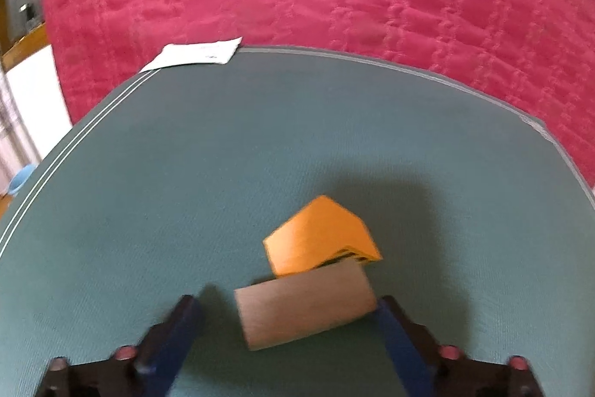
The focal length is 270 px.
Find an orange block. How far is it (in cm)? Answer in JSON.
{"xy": [318, 234], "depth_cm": 12.5}
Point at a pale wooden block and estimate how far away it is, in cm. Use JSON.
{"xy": [305, 313], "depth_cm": 10.7}
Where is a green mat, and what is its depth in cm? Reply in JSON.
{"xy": [158, 203], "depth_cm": 15.9}
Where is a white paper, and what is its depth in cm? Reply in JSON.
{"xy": [198, 51], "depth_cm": 34.2}
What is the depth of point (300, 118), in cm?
22.5
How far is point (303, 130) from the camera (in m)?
0.213
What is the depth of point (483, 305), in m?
0.123
